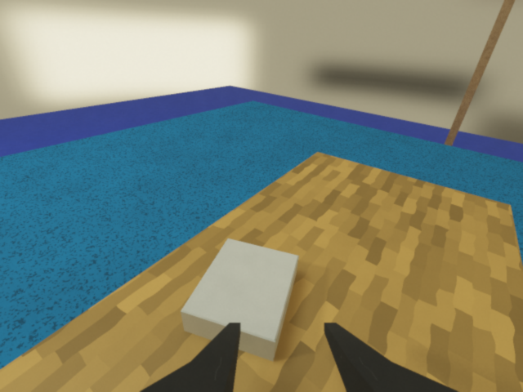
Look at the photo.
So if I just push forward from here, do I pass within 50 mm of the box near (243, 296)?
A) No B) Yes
B
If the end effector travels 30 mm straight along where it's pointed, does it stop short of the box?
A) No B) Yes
B
